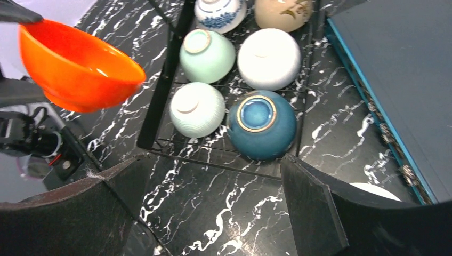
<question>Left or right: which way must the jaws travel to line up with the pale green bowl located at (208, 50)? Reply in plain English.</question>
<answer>Left, judging by the image.</answer>
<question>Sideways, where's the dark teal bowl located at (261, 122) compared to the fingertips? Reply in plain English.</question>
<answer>Around 6.2 cm to the right.</answer>
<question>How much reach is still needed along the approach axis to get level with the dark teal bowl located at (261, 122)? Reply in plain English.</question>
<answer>Around 14.9 cm forward.</answer>
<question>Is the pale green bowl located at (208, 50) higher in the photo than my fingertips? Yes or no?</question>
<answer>Yes.</answer>
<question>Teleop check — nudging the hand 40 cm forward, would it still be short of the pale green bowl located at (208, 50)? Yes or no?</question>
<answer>No</answer>
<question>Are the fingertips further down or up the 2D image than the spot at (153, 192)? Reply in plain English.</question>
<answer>The fingertips are further up in the 2D image.</answer>
